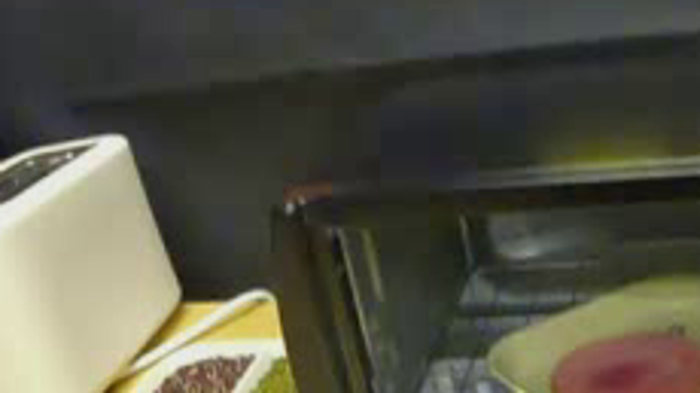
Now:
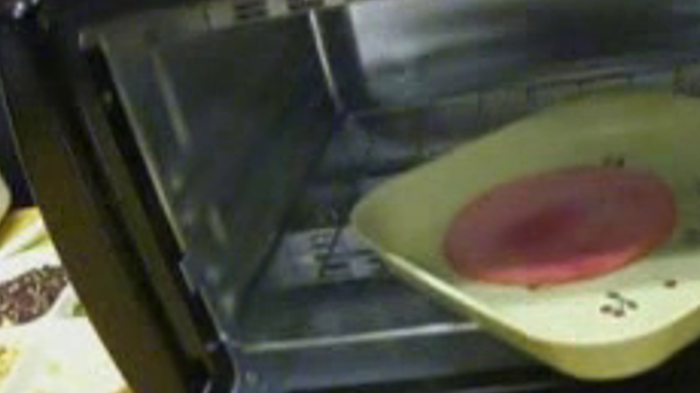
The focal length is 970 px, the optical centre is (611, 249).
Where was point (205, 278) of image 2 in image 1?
[384, 391]
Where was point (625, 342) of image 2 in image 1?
out of view
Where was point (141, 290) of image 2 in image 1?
out of view
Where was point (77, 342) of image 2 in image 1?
out of view
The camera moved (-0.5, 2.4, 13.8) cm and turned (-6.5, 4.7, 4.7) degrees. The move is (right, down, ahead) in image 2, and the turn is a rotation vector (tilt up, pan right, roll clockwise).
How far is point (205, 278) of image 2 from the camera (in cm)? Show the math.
Match in image 1: (384, 391)
Lens distortion: too large to triangulate
Depth by eye ≈ 30.4 cm
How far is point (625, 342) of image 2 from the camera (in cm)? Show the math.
Match in image 1: out of view, so can't triangulate
Depth by eye ≈ 26.5 cm
